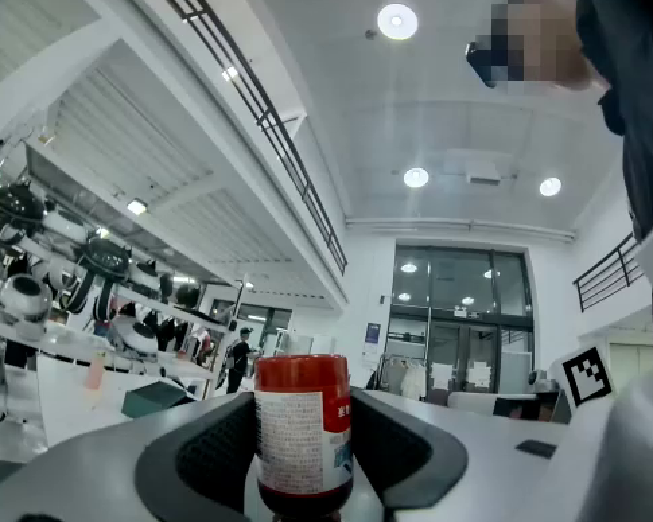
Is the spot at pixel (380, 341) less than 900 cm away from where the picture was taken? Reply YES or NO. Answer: YES
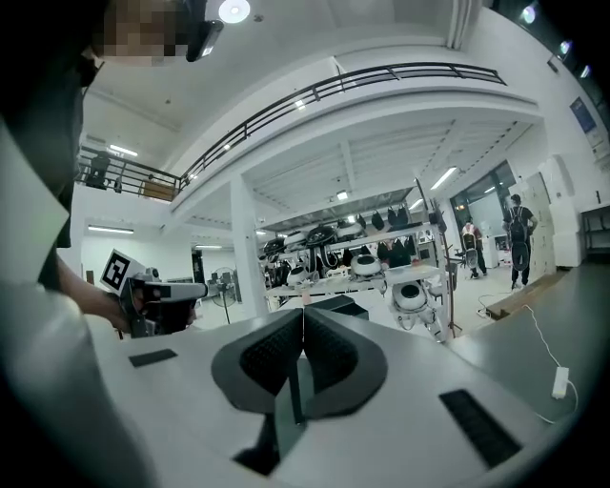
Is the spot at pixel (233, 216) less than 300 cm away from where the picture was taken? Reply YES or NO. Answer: YES
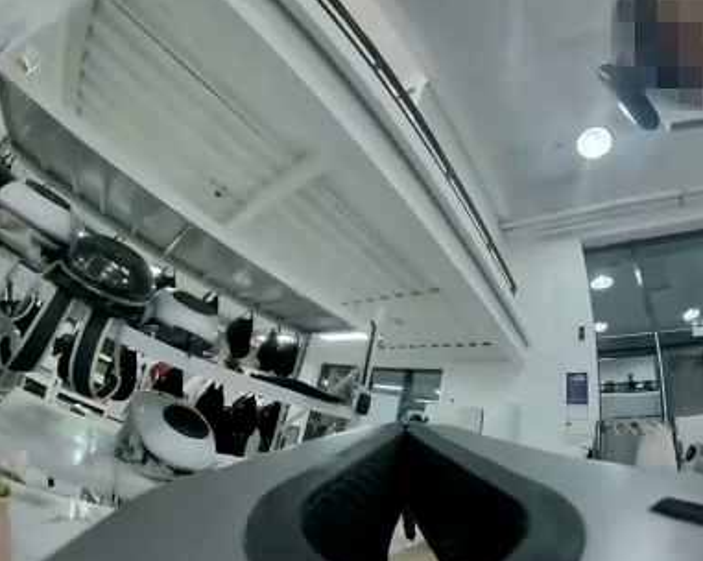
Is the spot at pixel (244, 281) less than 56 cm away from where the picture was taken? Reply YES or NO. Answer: NO
